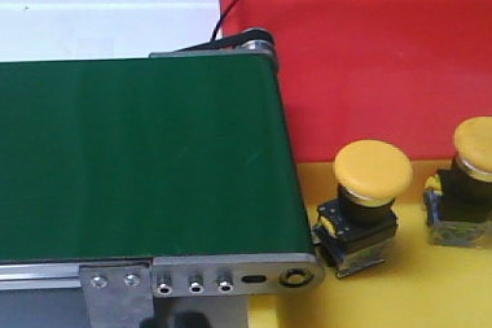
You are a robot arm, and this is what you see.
In which direction, left or right, would the red tray at pixel (x=405, y=38) travel across the frame if it were taken away from the middle?
(a) right
(b) left
-> (a) right
Would swinging the camera left bring the yellow button at pixel (x=372, y=167) closer to the middle of the image?
(a) yes
(b) no
-> (b) no
